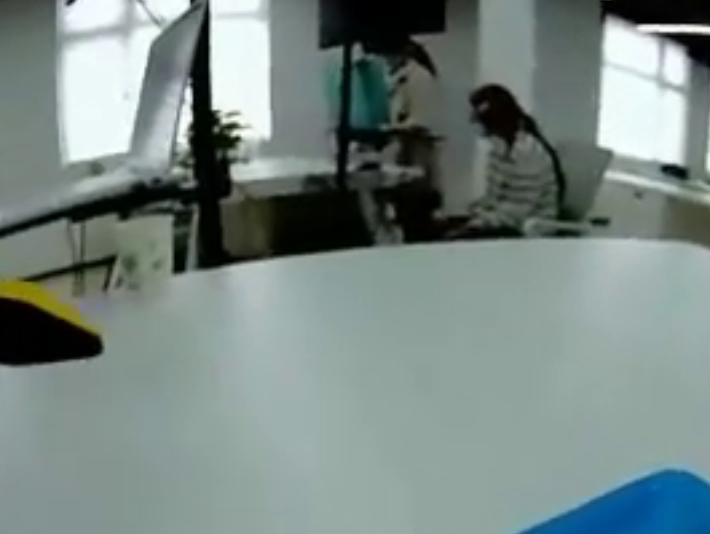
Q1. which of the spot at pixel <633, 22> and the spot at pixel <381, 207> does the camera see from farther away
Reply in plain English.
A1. the spot at pixel <633, 22>

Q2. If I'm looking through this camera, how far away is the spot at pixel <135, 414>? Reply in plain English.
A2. I'd say 33 centimeters.

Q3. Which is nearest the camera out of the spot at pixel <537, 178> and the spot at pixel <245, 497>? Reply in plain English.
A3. That would be the spot at pixel <245, 497>.

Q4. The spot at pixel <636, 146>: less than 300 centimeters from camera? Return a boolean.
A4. False

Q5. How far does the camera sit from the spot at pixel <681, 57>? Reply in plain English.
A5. It's roughly 516 centimeters from the lens.

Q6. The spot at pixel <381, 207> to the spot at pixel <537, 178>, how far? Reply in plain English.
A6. Somewhere around 67 centimeters.

